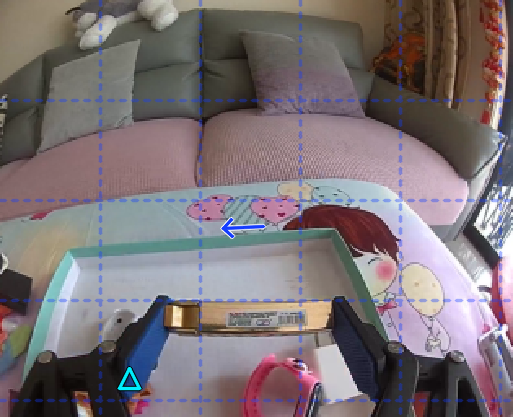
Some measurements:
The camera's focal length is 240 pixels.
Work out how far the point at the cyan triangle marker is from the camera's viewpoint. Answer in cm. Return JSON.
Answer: {"answer_cm": 5.4}
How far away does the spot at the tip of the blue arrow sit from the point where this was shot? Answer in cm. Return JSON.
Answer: {"answer_cm": 27.3}
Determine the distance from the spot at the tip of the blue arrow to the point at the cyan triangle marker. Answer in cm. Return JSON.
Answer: {"answer_cm": 22.1}
